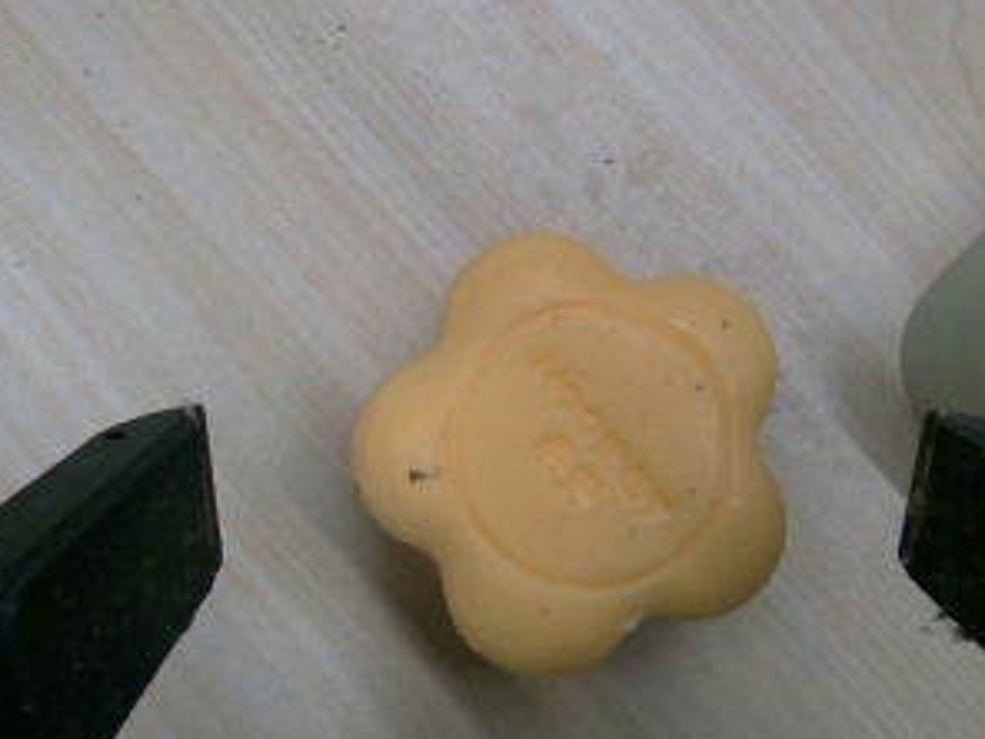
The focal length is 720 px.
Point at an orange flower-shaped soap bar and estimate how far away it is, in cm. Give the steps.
Location: (560, 467)
Endpoints: (379, 519), (772, 365)
Size in the image = sqrt((772 - 379)^2 + (519 - 365)^2) = 422 px
True size: about 6.0 cm
Distance from the camera = focal length * true size / size in the image = 720 * 6.0 / 422 = 10.2 cm
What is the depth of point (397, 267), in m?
0.14
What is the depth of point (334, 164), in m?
0.14
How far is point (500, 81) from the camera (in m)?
0.14
